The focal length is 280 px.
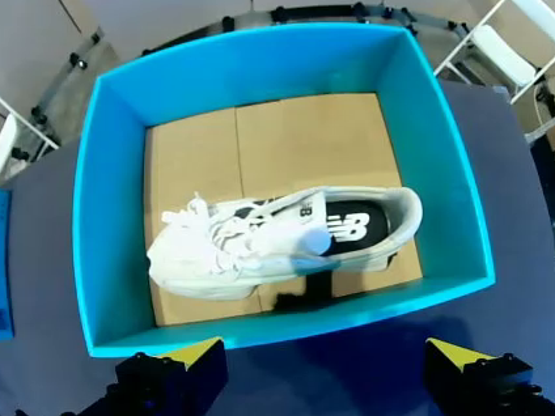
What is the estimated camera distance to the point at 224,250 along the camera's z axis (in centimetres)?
24.8

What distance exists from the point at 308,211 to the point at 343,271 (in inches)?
5.24

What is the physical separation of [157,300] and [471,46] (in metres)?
2.37

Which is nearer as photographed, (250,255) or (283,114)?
(250,255)

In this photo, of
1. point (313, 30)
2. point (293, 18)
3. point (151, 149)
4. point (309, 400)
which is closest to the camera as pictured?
point (313, 30)

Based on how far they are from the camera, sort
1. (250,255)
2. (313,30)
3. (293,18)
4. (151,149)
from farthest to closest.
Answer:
(293,18)
(151,149)
(313,30)
(250,255)

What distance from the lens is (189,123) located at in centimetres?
37.9

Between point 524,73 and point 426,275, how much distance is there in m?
1.43

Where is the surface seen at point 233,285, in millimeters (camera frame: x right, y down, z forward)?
(-43, 72, 253)

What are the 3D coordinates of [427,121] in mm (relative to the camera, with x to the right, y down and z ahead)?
(158, -101, 259)

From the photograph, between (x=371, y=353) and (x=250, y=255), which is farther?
(x=371, y=353)

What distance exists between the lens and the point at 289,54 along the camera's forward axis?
294 mm

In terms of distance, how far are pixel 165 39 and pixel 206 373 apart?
5.755 ft

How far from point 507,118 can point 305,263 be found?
0.50 m

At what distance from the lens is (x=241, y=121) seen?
37.6 cm

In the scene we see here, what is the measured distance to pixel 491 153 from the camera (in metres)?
0.36

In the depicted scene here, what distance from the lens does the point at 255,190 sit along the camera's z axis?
351mm

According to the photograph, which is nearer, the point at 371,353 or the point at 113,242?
the point at 113,242

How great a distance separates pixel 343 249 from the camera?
28.2cm

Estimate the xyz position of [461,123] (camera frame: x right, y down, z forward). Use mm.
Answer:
(298, -154, 374)

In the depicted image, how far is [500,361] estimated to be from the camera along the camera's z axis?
0.06 metres

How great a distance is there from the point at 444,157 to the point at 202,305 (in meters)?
0.32

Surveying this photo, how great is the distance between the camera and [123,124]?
0.31 m
